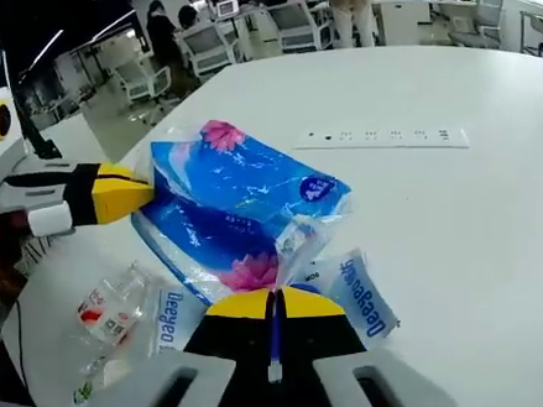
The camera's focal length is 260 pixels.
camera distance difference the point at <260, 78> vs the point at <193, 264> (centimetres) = 59
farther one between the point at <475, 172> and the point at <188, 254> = point at <475, 172>
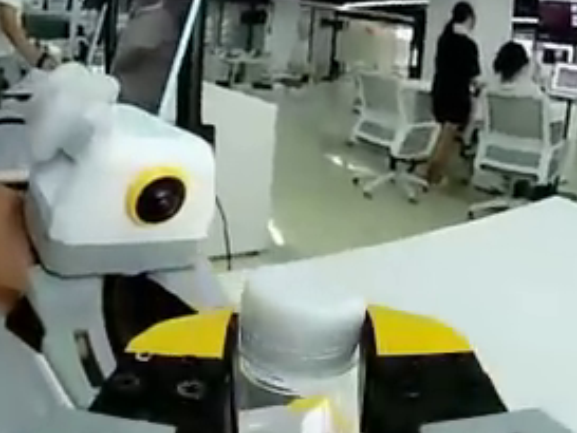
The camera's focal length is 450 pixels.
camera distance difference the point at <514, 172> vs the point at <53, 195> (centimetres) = 237
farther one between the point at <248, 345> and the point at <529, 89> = point at <529, 89>
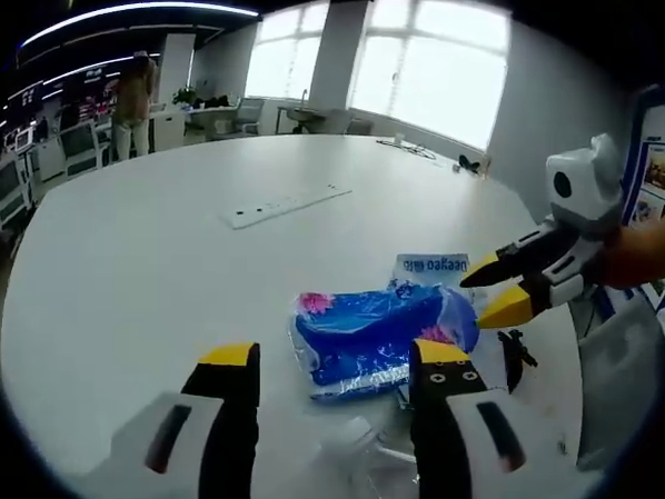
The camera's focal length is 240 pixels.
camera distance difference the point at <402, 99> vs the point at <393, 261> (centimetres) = 182
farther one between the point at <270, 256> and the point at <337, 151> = point at <337, 151>
